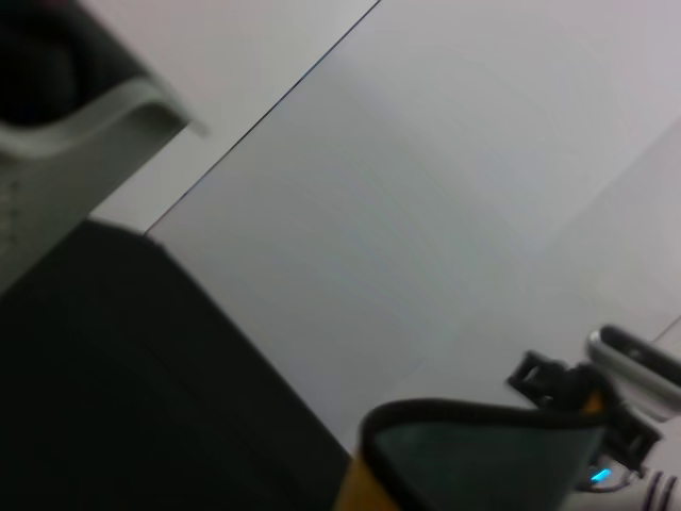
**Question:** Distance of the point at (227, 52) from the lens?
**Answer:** 31.9 in.

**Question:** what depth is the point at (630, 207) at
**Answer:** 34.5 in.

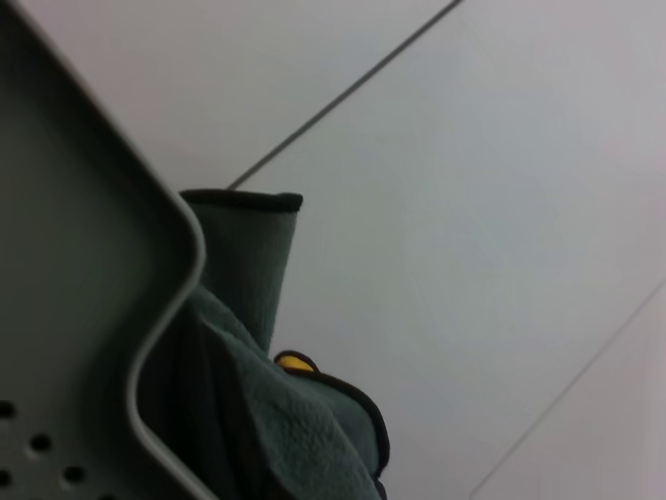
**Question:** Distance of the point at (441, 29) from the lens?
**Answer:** 17.9 in.

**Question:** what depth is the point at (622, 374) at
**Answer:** 25.9 in.

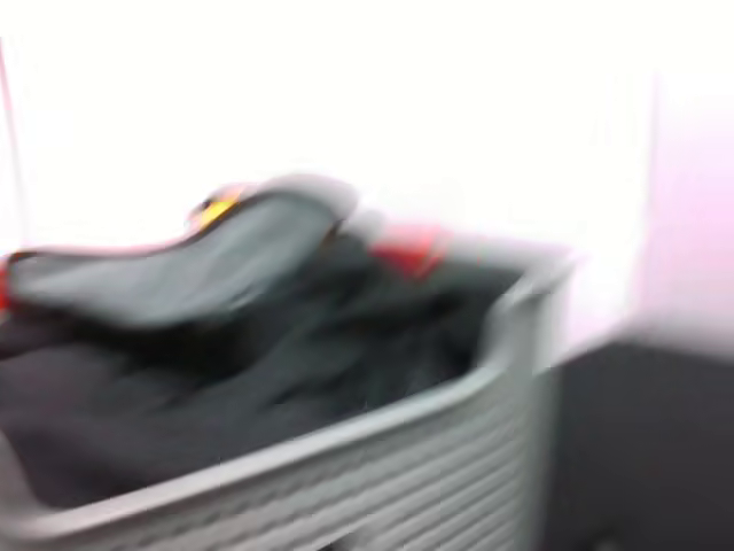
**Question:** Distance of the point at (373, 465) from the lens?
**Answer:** 10.0 in.

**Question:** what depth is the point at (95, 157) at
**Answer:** 17.0 in.

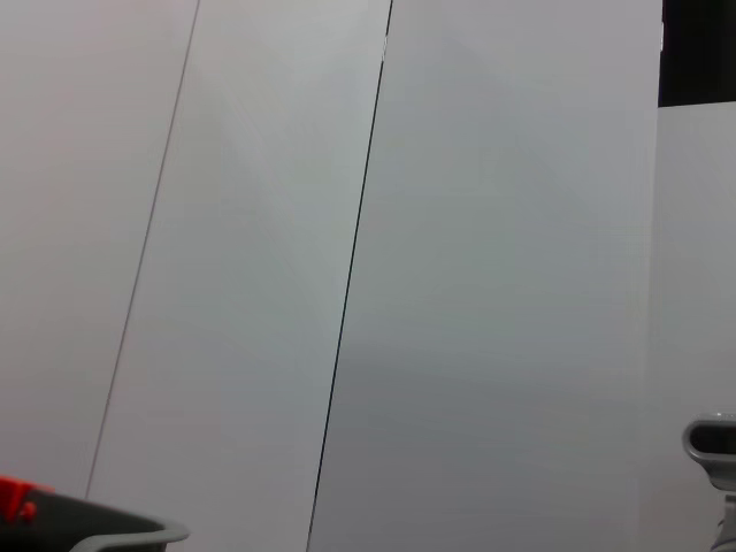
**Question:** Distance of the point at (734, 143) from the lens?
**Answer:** 52.0 in.

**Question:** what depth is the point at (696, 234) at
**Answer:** 50.7 in.

